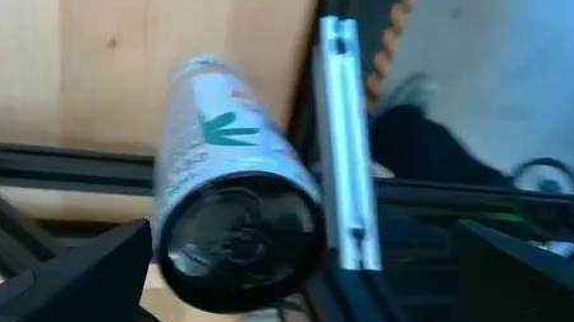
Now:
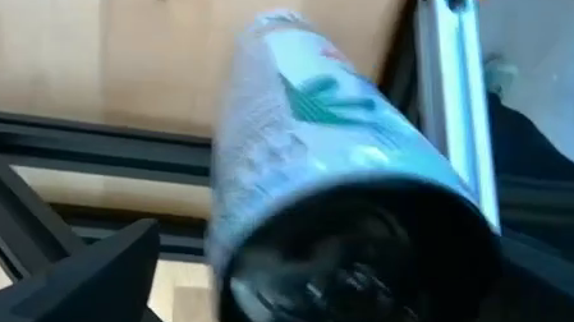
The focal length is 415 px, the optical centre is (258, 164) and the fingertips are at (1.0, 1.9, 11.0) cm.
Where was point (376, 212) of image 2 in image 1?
[249, 195]
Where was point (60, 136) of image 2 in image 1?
[26, 158]
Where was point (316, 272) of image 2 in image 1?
[218, 235]
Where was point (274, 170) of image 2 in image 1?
[189, 172]
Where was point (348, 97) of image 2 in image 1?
[239, 128]
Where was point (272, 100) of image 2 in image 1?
[194, 128]
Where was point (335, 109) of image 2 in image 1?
[233, 134]
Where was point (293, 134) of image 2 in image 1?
[202, 151]
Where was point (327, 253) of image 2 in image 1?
[223, 222]
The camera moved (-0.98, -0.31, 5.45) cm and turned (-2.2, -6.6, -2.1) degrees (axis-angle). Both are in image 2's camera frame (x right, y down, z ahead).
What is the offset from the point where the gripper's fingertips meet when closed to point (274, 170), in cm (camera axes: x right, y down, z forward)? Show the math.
In image 1: (189, 172)
Lens distortion: small
Corrected for the turn = (189, 172) rotated by (2.2, 6.6, 2.1) degrees = (237, 154)
Shift in x = 237 − 274 = -37 px
Pixels from centre = 237 − 258 = -21 px
Depth = (focal length × move right − pixels from centre × move ahead) ÷ shift = (415 × (-0.98) − (-21) × 5.45) ÷ (-37) = (-406.7 − (-114.45)) ÷ (-37) = -292.25 ÷ (-37) = 7.9 cm
Right of the camera = (x − centre x) × depth ÷ focal length = (274 − 258) × 7.9 ÷ 415 = 0.3 cm
Down from the camera = (y − centre y) × depth ÷ focal length = (170 − 164) × 7.9 ÷ 415 = 0.1 cm
From the fingertips = (right, down, depth) − fingertips = (0.3, 0.1, 7.9) − (1.0, 1.9, 11.0) = (-0.7, -1.8, -3.1) cm
Between the fingers? no
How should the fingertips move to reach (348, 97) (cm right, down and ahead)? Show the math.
In image 1: (239, 128)
Lens distortion: small
Corrected for the turn = (239, 128) rotated by (2.2, 6.6, 2.1) degrees = (289, 112)
Shift in x = 289 − 348 = -59 px
Pixels from centre = 289 − 258 = 31 px
Depth = (focal length × move right − pixels from centre × move ahead) ÷ shift = (415 × (-0.98) − 31 × 5.45) ÷ (-59) = (-406.7 − 168.95) ÷ (-59) = -575.65 ÷ (-59) = 9.8 cm
Right of the camera = (x − centre x) × depth ÷ focal length = (348 − 258) × 9.8 ÷ 415 = 2.1 cm
Down from the camera = (y − centre y) × depth ÷ focal length = (97 − 164) × 9.8 ÷ 415 = -1.6 cm
From the fingertips = (right, down, depth) − fingertips = (2.1, -1.6, 9.8) − (1.0, 1.9, 11.0) = (1.1, -3.5, -1.2) cm
Between the fingers? no
